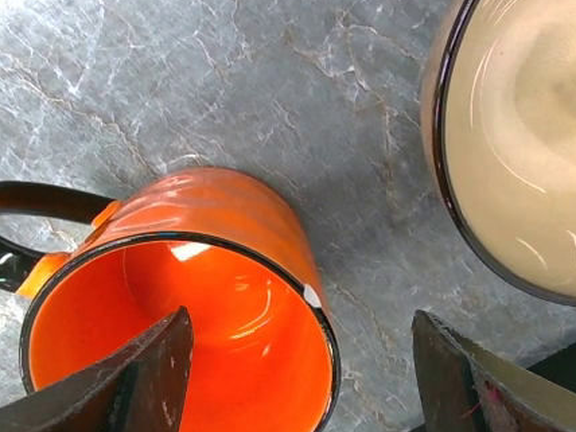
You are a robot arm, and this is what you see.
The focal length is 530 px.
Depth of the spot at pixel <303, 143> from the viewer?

21.3 centimetres

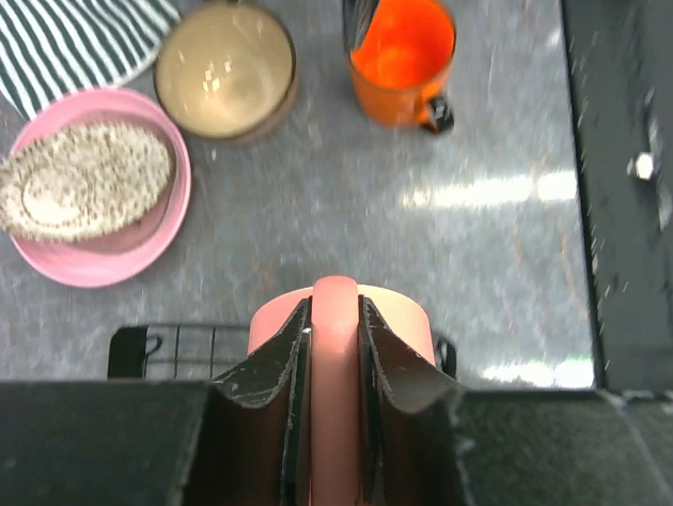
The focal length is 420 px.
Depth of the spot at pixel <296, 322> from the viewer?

11.8 centimetres

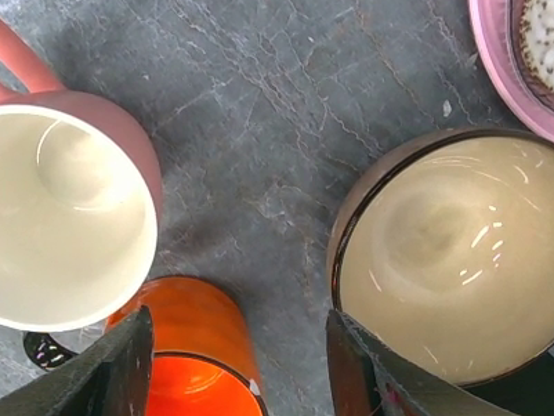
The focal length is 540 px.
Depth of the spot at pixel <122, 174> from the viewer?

27.5 centimetres

